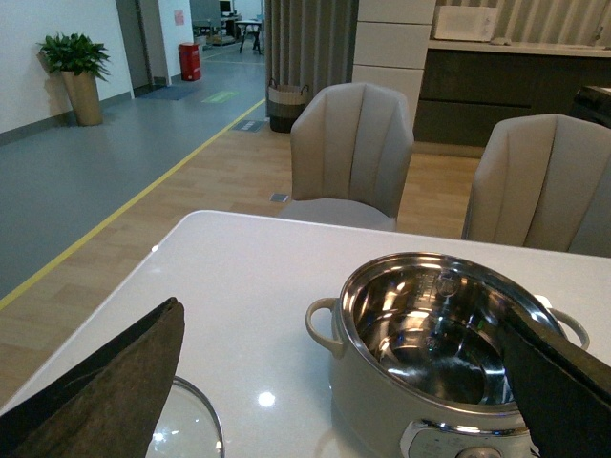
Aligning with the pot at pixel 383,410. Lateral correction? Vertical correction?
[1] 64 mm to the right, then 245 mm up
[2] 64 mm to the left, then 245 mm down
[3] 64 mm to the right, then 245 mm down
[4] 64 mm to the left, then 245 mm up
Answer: [3]
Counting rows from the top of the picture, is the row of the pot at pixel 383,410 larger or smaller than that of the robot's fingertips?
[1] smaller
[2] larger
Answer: [2]
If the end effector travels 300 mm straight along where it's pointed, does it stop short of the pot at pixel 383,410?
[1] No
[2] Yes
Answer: [1]
